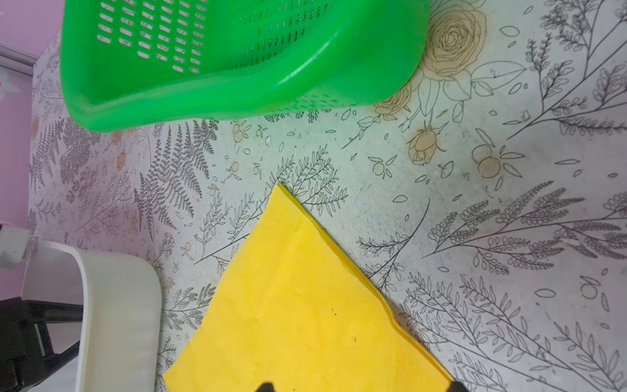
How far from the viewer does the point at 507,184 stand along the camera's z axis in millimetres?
146

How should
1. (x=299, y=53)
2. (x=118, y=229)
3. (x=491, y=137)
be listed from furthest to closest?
(x=118, y=229) > (x=491, y=137) > (x=299, y=53)

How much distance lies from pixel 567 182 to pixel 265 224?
19.1 cm

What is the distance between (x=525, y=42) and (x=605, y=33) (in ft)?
0.10

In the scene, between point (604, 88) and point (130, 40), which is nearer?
point (604, 88)

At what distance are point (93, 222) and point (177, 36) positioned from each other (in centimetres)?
27.7

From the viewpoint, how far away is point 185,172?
0.33 meters

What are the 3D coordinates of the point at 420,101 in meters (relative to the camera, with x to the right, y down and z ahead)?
(0.063, -0.051, 0.182)

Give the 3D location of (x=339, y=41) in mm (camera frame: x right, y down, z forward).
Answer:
(9, -43, 100)

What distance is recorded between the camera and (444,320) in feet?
0.51

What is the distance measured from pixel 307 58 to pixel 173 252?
273mm

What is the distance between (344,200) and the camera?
0.681ft

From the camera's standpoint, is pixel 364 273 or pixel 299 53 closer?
pixel 299 53

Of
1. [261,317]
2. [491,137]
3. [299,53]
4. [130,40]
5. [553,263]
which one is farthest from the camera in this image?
[130,40]

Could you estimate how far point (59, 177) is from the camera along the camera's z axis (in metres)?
0.55

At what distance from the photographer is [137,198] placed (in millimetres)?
385

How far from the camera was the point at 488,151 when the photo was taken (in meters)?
0.15

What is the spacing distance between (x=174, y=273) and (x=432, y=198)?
256 mm

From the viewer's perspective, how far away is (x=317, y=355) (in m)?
0.20

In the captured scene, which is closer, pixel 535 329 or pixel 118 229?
pixel 535 329

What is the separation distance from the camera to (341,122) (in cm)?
21.7

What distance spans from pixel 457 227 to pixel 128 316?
278mm

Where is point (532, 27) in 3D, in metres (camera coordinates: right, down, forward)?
(0.108, -0.077, 0.148)
